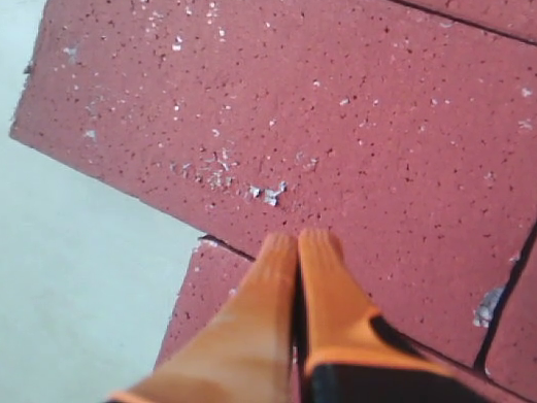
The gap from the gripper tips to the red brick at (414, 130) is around 4 in.
